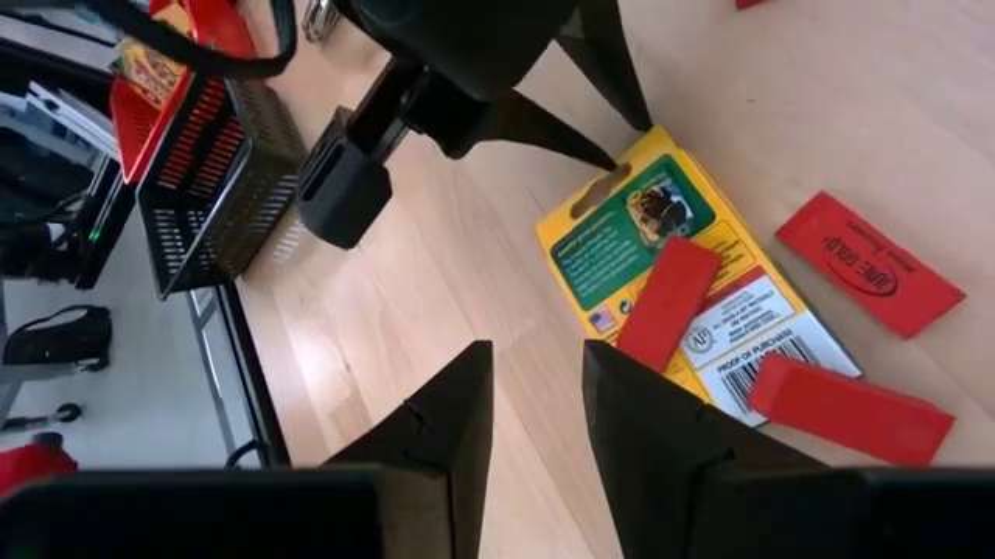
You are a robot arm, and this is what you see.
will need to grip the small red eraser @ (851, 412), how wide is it 1.9 cm
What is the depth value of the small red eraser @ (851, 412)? 14.7 cm
